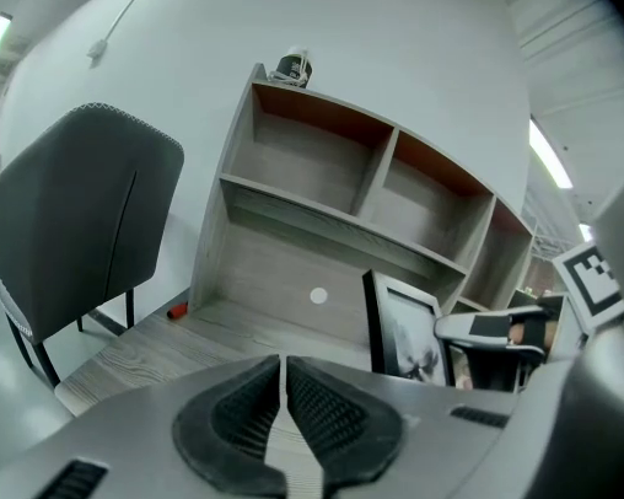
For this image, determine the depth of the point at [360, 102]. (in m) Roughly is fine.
Depth: 0.44 m.
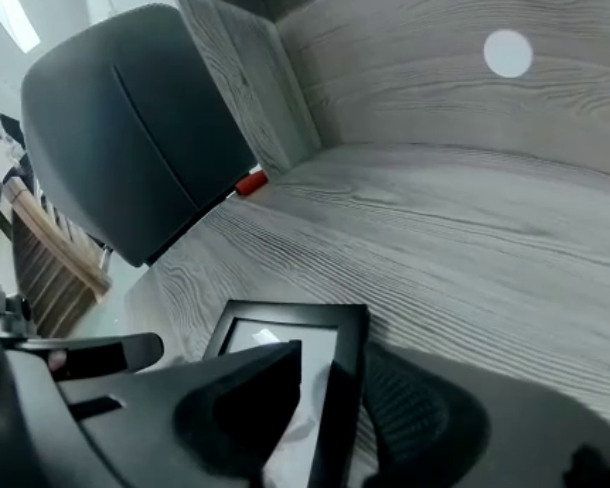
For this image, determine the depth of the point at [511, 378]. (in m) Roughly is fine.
Depth: 0.07 m.
